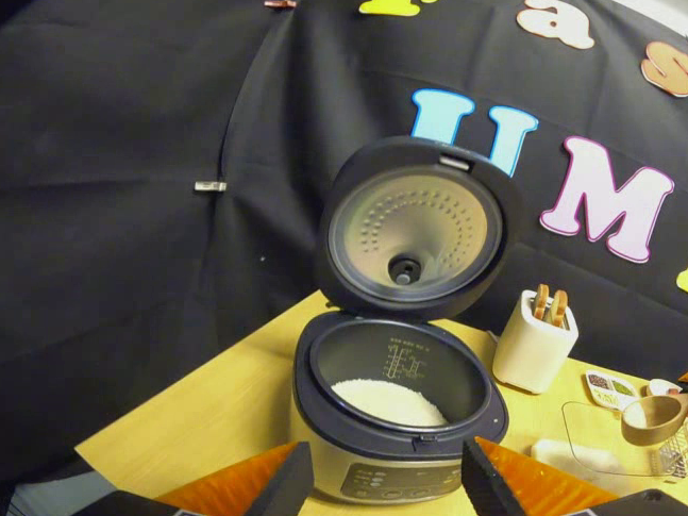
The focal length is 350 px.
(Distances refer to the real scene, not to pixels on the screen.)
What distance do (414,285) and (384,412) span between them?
0.192m

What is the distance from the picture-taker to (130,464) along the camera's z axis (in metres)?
0.265

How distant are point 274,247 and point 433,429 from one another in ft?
2.698

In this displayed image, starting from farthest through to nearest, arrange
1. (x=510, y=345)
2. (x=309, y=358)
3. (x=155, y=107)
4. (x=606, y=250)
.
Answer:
(x=606, y=250)
(x=155, y=107)
(x=510, y=345)
(x=309, y=358)

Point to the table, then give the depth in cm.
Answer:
[218, 412], 40.1 cm

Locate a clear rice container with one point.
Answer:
(610,433)

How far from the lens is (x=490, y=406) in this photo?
0.980 ft

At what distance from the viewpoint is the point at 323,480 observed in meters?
0.259

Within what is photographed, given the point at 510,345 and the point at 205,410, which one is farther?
the point at 510,345

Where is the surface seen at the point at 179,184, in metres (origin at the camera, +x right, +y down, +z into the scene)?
(-0.448, -0.231, 0.825)

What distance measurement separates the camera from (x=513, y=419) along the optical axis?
466 mm

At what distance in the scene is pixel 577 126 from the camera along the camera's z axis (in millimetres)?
724

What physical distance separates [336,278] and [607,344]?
90.7 cm

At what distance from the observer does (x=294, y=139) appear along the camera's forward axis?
3.065 ft

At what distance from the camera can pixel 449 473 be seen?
240 mm

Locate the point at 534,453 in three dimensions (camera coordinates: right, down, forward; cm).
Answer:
(27.2, 32.3, 36.1)

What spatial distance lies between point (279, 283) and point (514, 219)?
0.795 meters

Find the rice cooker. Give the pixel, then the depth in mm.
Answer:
(393, 412), 392 mm

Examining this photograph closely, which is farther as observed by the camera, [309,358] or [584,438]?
[584,438]

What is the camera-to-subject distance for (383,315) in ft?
1.449
